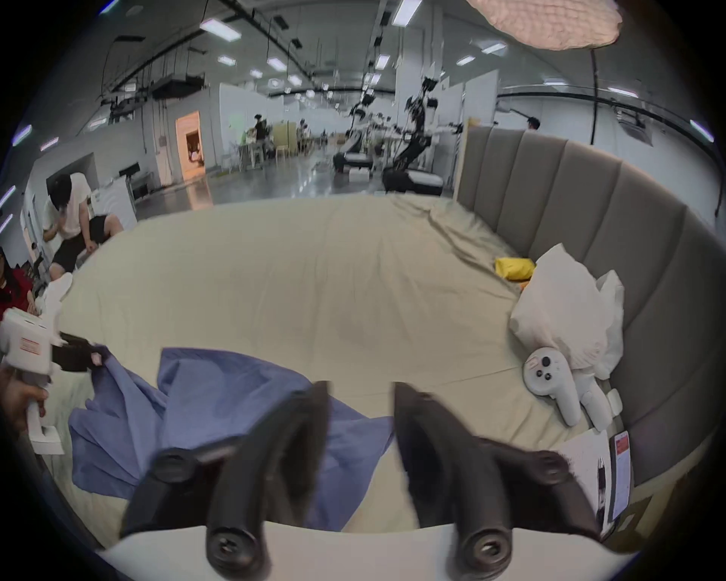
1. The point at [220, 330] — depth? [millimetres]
Estimated at 278 mm.
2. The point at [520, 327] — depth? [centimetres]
Depth: 27.3 cm.
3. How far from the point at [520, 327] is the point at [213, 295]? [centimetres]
Around 52.4 cm, point to point.
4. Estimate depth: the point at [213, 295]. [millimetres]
It's 333 mm away.
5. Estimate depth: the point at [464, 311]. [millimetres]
The point at [464, 311] sits about 332 mm away.
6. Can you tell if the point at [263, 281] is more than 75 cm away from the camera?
No
